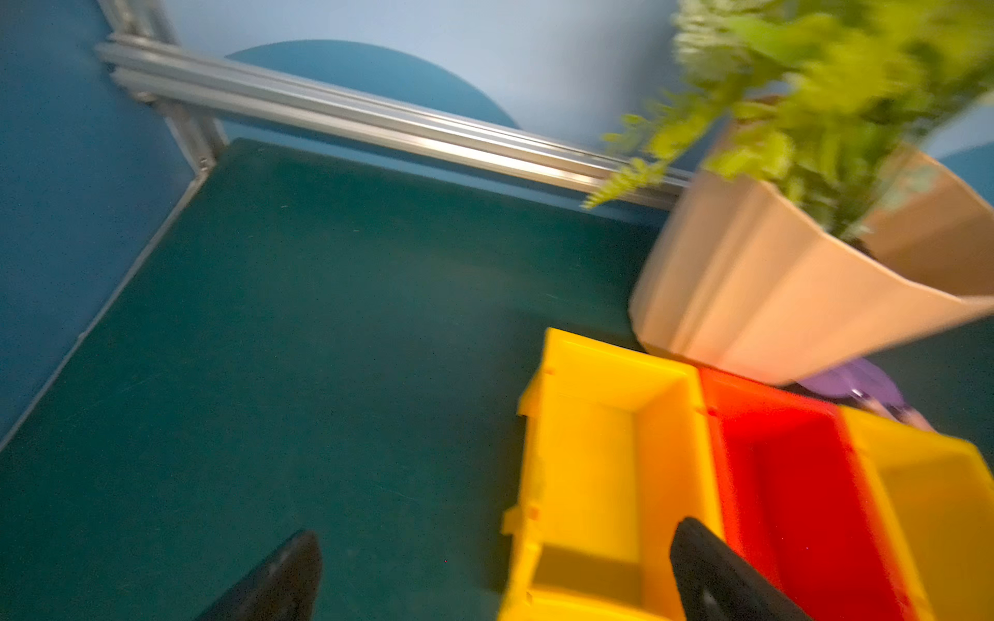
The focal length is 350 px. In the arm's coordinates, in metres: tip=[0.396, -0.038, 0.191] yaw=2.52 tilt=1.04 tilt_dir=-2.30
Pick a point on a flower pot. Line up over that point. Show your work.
Flower pot: at (754, 300)
Where the gripper would land: (439, 559)
Offset right in the picture ≈ 0.194 m
Offset up in the picture ≈ 0.136 m
Picture right, in the arm's axes = (cos(yaw), sin(yaw)) = (cos(2.52), sin(2.52)) = (-0.813, 0.582)
Picture up, in the arm's axes = (-sin(yaw), cos(yaw)) = (-0.582, -0.813)
Move = offset right × picture right + offset up × picture up = 0.194 × (-0.813, 0.582) + 0.136 × (-0.582, -0.813) = (-0.237, 0.002) m
Target = tip + move = (0.396, -0.038) + (-0.237, 0.002) = (0.159, -0.036) m
Length of the move = √((-0.237)² + 0.002²) = 0.237 m
Already lined up (within 0.02 m)? 0.237 ≥ 0.02, so no
